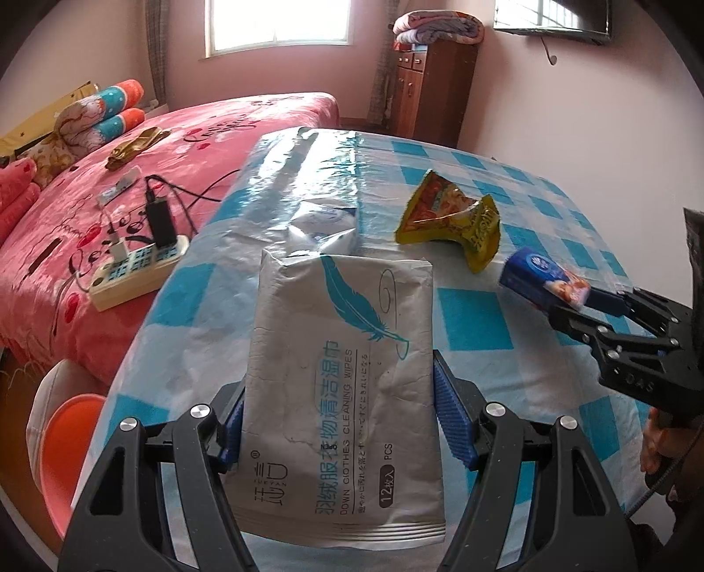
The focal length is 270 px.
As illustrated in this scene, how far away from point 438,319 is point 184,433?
0.167m

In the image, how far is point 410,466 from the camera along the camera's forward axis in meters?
0.088

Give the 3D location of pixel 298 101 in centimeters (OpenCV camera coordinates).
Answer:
(-24.0, -90.7, 107.8)

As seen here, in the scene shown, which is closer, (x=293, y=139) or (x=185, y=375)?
(x=185, y=375)

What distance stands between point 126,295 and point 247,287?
23.9cm

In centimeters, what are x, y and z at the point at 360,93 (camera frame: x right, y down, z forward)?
(11.6, -186.3, 209.8)

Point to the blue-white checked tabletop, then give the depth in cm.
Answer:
(474, 317), 18.6 cm

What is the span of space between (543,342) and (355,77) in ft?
8.883

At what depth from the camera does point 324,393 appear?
0.310 ft

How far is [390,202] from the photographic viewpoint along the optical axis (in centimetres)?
27.7

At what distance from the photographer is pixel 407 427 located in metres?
0.095

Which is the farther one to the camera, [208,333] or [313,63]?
[313,63]

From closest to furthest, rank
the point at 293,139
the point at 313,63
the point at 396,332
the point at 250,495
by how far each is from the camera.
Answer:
the point at 250,495 → the point at 396,332 → the point at 293,139 → the point at 313,63

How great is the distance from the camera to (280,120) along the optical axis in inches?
30.83

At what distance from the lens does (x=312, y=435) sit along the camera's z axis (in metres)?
0.085

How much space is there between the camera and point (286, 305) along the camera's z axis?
10.5 cm

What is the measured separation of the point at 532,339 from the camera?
17.6 centimetres

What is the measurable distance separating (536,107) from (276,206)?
1.113 meters
